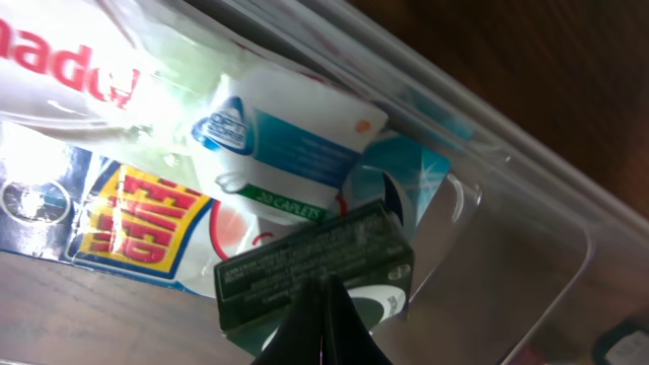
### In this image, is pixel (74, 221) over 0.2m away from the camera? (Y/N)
N.

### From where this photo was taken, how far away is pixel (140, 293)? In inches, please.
About 7in.

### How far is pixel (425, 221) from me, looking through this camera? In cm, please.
About 20cm.

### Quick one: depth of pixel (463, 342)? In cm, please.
About 24cm.

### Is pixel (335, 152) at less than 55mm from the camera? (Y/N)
N.

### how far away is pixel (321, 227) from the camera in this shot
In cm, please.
About 12cm.

